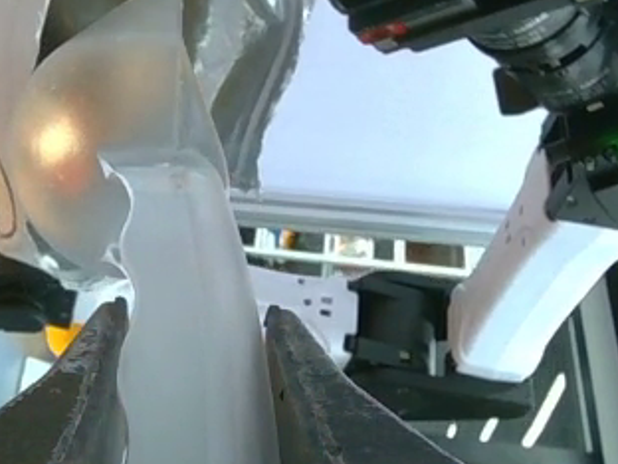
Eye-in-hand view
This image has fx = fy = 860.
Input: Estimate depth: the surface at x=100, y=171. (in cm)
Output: 15.9 centimeters
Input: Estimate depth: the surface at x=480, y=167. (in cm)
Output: 90.0 centimeters
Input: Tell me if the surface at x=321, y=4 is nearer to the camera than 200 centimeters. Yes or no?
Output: yes
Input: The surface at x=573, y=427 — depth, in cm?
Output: 455.2 centimeters
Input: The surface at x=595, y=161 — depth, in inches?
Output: 16.1 inches
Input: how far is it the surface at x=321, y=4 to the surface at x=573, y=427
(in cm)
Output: 417.9 centimeters
